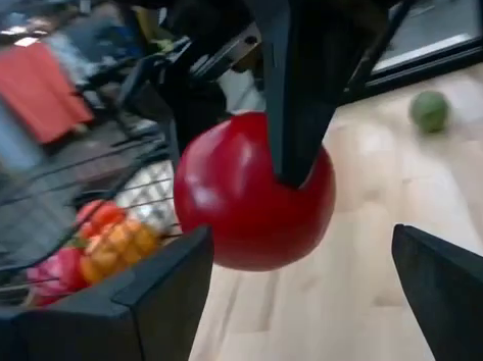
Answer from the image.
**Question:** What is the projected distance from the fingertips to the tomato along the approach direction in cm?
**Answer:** approx. 1.2 centimeters

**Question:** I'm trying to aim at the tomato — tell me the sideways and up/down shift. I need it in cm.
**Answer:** left: 1.8 centimeters / up: 1.2 centimeters

